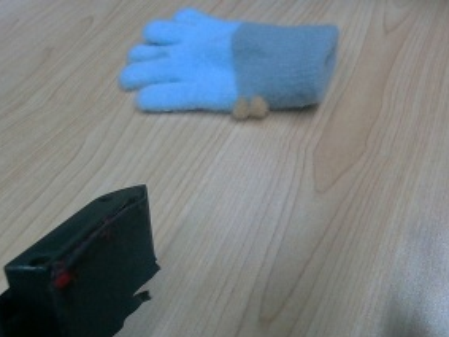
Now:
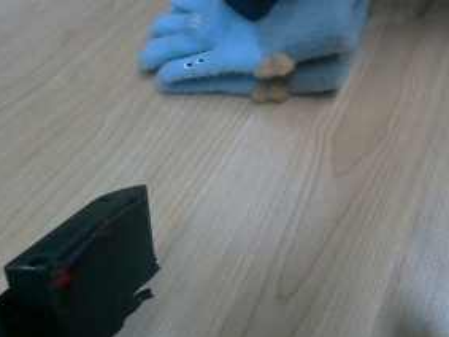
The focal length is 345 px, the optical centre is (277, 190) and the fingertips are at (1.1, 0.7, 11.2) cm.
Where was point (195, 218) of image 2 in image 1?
[180, 236]
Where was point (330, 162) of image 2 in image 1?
[312, 180]
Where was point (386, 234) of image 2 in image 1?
[367, 252]
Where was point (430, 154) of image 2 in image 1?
[411, 168]
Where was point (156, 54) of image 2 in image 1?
[134, 79]
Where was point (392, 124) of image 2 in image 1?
[373, 138]
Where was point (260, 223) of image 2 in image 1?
[242, 243]
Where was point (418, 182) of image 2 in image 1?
[398, 196]
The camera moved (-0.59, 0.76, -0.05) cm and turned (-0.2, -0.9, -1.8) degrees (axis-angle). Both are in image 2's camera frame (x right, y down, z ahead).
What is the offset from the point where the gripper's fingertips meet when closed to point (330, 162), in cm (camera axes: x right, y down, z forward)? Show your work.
Match in image 1: (312, 180)
Lens distortion: small
Corrected for the turn = (312, 180) rotated by (0.2, 0.9, 1.8) degrees = (318, 180)
Parallax in y = 180 - 162 = 18 px
Pixels from centre = 180 - 190 = -10 px
Depth = (focal length × move down - pixels from centre × move ahead) / parallax = (345 × 0.76 - (-10) × (-0.05)) / 18 = (262.2 - 0.5) / 18 = 261.7 / 18 = 14.5 cm
Right of the camera = (x - centre x) × depth / focal length = (330 - 277) × 14.5 / 345 = 2.2 cm
Down from the camera = (y - centre y) × depth / focal length = (162 - 190) × 14.5 / 345 = -1.2 cm
Offset = (right, down, depth) - fingertips = (2.2, -1.2, 14.5) - (1.1, 0.7, 11.2) = (1.1, -1.9, 3.3) cm
Would closing now pinch that exact spot? no
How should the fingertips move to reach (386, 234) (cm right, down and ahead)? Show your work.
Match in image 1: (367, 252)
Lens distortion: small
Corrected for the turn = (367, 252) rotated by (0.2, 0.9, 1.8) degrees = (371, 254)
Parallax in y = 254 - 234 = 20 px
Pixels from centre = 254 - 190 = 64 px
Depth = (focal length × move down - pixels from centre × move ahead) / parallax = (345 × 0.76 - 64 × (-0.05)) / 20 = (262.2 - (-3.2)) / 20 = 265.4 / 20 = 13.3 cm
Right of the camera = (x - centre x) × depth / focal length = (386 - 277) × 13.3 / 345 = 4.2 cm
Down from the camera = (y - centre y) × depth / focal length = (234 - 190) × 13.3 / 345 = 1.7 cm
Offset = (right, down, depth) - fingertips = (4.2, 1.7, 13.3) - (1.1, 0.7, 11.2) = (3.1, 1.0, 2.1) cm
Would closing now pinch that exact spot? no
